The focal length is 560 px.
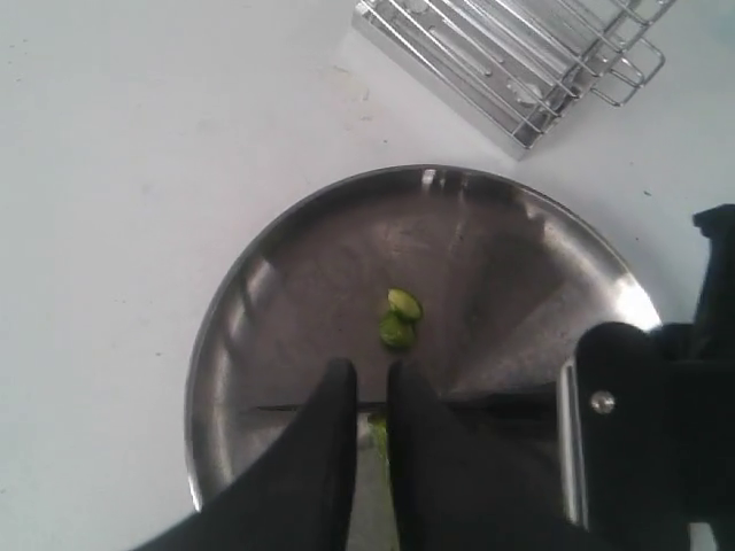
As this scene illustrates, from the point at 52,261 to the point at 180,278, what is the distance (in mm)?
68

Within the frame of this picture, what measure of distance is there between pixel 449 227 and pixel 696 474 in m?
0.214

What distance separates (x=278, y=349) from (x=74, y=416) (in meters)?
0.102

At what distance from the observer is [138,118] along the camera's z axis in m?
0.349

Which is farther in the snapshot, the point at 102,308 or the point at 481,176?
the point at 481,176

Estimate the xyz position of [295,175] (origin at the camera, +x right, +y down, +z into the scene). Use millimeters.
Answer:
(-43, -46, 346)

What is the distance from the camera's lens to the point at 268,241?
0.313 m

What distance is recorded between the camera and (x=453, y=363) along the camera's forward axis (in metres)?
0.310

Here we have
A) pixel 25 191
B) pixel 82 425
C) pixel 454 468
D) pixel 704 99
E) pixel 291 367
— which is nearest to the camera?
pixel 454 468

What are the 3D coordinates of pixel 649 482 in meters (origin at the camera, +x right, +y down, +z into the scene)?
(0.068, 0.056, 0.137)

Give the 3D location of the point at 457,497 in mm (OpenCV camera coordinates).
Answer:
(12, 32, 74)

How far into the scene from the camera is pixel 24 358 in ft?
0.940

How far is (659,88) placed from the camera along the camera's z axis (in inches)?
16.11

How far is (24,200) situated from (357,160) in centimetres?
19.1

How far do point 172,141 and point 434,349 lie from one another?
20.0cm

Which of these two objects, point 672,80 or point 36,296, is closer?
point 36,296

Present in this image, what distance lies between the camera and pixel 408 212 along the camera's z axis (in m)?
0.339

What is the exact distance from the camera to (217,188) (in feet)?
1.103

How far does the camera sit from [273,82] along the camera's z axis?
372 millimetres

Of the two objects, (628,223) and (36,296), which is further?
(628,223)

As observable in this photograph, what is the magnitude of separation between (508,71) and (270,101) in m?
0.165

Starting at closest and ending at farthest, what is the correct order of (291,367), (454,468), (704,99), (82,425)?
(454,468)
(291,367)
(82,425)
(704,99)

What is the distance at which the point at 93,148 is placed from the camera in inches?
13.29
